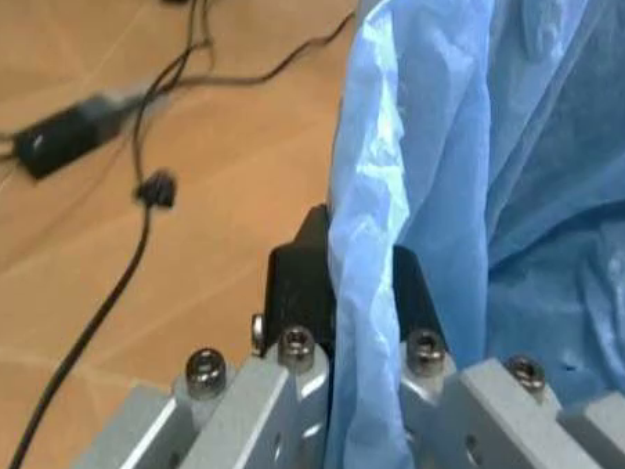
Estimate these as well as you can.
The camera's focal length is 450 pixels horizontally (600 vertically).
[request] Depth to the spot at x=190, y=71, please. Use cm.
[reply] Looks like 74.9cm.
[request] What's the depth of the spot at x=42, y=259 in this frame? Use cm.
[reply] Around 48.3cm.
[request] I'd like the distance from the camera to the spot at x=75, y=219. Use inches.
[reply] Approximately 20.6in.
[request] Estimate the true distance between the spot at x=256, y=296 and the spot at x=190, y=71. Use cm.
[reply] Looks like 39.8cm.
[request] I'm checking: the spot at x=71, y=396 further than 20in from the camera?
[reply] No.
